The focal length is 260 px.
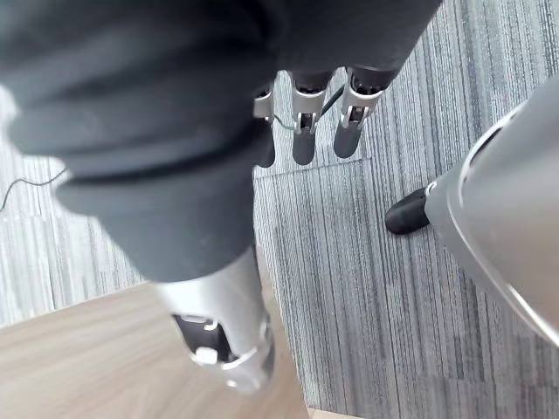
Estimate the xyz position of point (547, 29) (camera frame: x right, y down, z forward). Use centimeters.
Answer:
(47.9, -33.3, 43.6)

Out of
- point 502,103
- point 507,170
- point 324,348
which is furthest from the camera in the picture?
point 324,348

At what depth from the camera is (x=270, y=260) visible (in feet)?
2.199

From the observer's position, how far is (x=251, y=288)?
0.243 feet

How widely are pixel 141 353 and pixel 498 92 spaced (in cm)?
70.2

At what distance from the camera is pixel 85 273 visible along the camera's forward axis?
951 millimetres

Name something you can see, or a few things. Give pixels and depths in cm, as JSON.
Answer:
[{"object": "wooden panel", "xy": [79, 358], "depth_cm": 25.4}]

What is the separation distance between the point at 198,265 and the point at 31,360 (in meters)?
0.270

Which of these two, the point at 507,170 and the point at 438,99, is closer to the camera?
the point at 507,170

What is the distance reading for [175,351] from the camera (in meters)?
0.351

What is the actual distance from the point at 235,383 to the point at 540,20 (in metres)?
0.719

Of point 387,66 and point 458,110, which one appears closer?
point 387,66

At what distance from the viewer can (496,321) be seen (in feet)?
1.620

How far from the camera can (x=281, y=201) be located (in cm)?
64.7

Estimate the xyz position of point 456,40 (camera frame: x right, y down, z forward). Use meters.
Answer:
(0.347, -0.338, 0.491)

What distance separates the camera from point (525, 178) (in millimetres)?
124

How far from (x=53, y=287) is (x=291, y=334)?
0.973m

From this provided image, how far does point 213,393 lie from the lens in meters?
0.388
